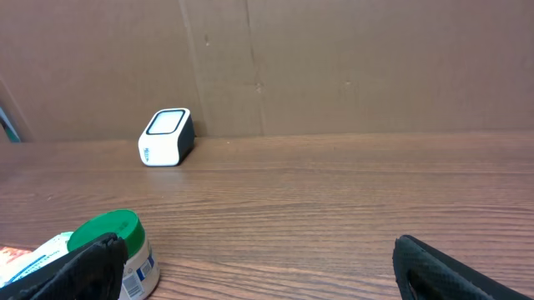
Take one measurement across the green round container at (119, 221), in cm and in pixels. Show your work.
Real span ≈ 7.0 cm
Edges: (78, 228), (144, 236)
Apparent span = √((144 − 78)² + (236 − 228)²) = 66 px
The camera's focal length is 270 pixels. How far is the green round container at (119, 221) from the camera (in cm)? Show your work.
Depth = focal length × real span / apparent span = 270 × 7.0 / 66 = 28.6 cm
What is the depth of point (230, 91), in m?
0.628
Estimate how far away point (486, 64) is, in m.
0.496
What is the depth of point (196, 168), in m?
0.545
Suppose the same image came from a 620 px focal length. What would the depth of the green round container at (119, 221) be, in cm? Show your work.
Depth = focal length × real span / apparent span = 620 × 7.0 / 66 = 65.8 cm
